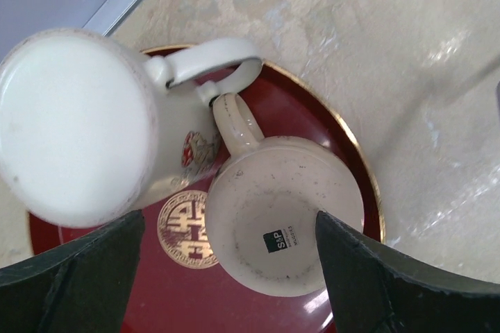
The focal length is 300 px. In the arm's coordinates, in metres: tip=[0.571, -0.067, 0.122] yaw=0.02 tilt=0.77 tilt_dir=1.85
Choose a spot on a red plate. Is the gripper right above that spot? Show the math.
Red plate: at (188, 298)
Where the gripper would land: (234, 213)
Offset right in the picture ~ -0.069 m
Offset up in the picture ~ -0.108 m
Picture right, in the arm's axes = (cos(yaw), sin(yaw)) = (cos(0.02), sin(0.02)) = (1.000, 0.020)
Picture up, in the arm's axes = (-sin(yaw), cos(yaw)) = (-0.020, 1.000)
Move = offset right * picture right + offset up * picture up = -0.069 * (1.000, 0.020) + (-0.108) * (-0.020, 1.000) = (-0.067, -0.109) m
Target = tip + move = (0.571, -0.067) + (-0.067, -0.109) = (0.504, -0.176) m
Length of the move = sqrt((-0.067)**2 + (-0.109)**2) = 0.128 m
Lined up (within 0.02 m)? 0.128 >= 0.02, so no
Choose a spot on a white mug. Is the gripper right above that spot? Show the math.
White mug: at (282, 180)
Where the gripper would land: (234, 213)
Offset right in the picture ~ 0.024 m
Offset up in the picture ~ 0.019 m
Picture right, in the arm's axes = (cos(yaw), sin(yaw)) = (cos(0.02), sin(0.02)) = (1.000, 0.020)
Picture up, in the arm's axes = (-sin(yaw), cos(yaw)) = (-0.020, 1.000)
Move = offset right * picture right + offset up * picture up = 0.024 * (1.000, 0.020) + 0.019 * (-0.020, 1.000) = (0.024, 0.019) m
Target = tip + move = (0.571, -0.067) + (0.024, 0.019) = (0.595, -0.048) m
Length of the move = sqrt(0.024**2 + 0.019**2) = 0.031 m
Lined up (within 0.02 m)? 0.031 >= 0.02, so no
